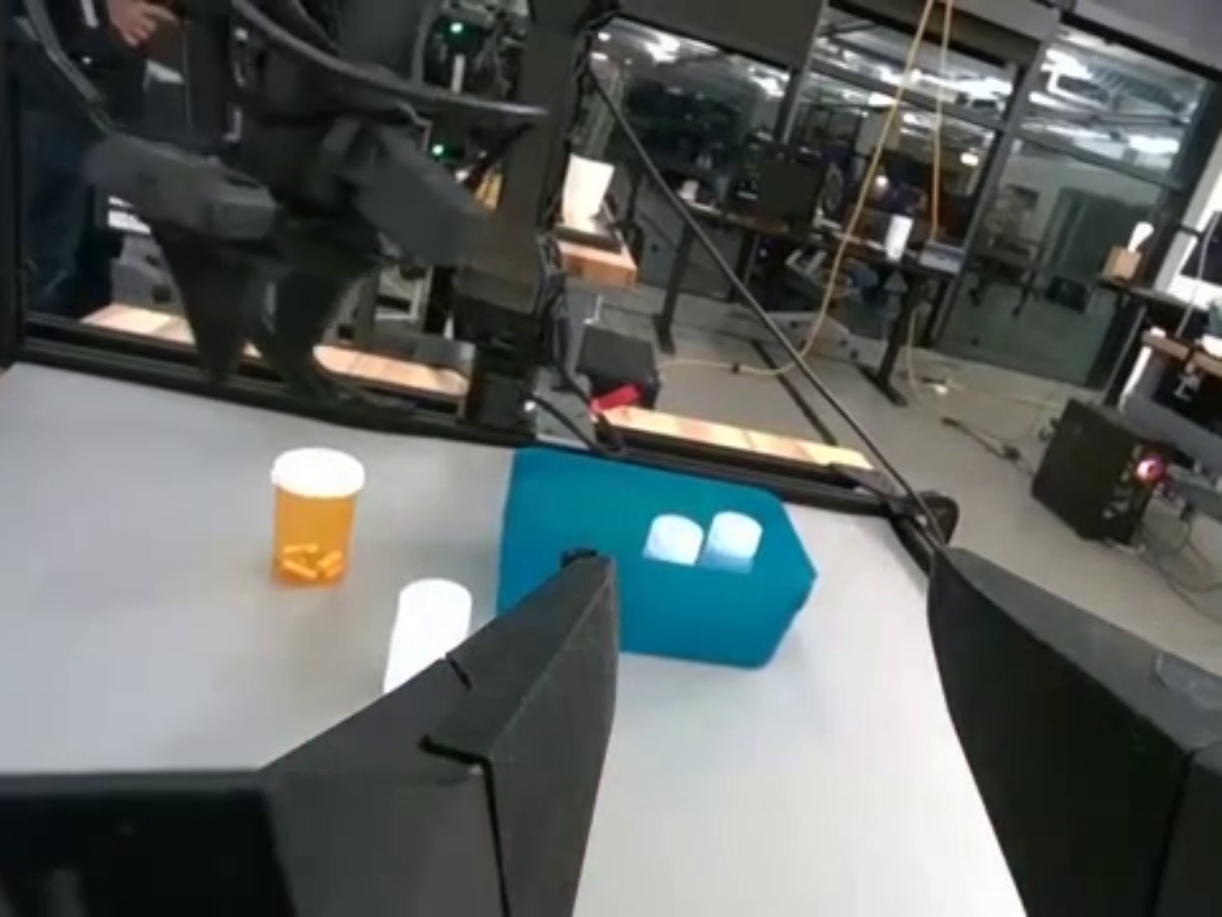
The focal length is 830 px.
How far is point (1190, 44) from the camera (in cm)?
463.5
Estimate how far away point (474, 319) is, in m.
0.633
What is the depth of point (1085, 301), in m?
4.981
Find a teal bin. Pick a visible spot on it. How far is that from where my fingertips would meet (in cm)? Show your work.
Where the fingertips would meet: at (798, 603), depth ≈ 10.9 cm
Teal bin: at (673, 584), depth ≈ 48.4 cm
Forward = object depth - fingertip depth = 48.4 - 10.9 = 37.5 cm
Right of the fingertips ≈ -3.7 cm
Down from the fingertips ≈ 5.3 cm
Distance = √(forward² + right² + down²) = √(37.5² + (-3.7)² + 5.3²) = 38.1 cm
